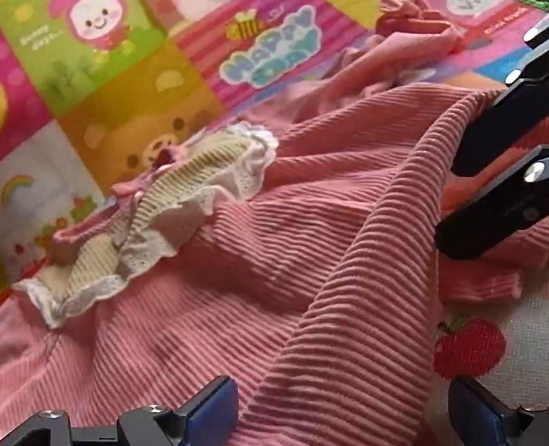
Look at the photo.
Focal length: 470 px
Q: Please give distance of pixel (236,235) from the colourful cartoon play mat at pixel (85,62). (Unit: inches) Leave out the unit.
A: 18.3
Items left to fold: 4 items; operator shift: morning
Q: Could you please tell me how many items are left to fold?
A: 4 items are left.
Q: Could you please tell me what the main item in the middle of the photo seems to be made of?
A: It seems to be made of a soft, ribbed fabric that looks like corduroy.
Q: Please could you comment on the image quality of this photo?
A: The photo is adequately lit but rather soft, with little fine detail.
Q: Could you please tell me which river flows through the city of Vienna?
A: The Danube flows through Vienna.
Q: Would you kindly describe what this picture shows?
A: A pink striped garment with a cream, lace-edged collar lies on a colourful surface printed with cartoons, with black gripper fingers at the edges.
